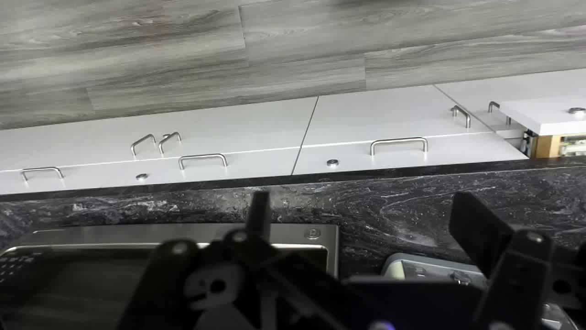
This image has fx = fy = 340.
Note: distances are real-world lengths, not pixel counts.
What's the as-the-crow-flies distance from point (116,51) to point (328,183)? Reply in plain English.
A straight line from point (116,51) to point (328,183) would be 1.368 m long.
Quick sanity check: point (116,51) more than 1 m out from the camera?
yes
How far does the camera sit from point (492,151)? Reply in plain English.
Along the camera's viewing axis, point (492,151) is 0.622 m out.
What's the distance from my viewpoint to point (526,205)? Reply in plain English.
The depth of point (526,205) is 0.560 m.
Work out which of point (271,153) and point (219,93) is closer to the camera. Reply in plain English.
Comparing point (271,153) and point (219,93), the smaller distance from the camera belongs to point (271,153).
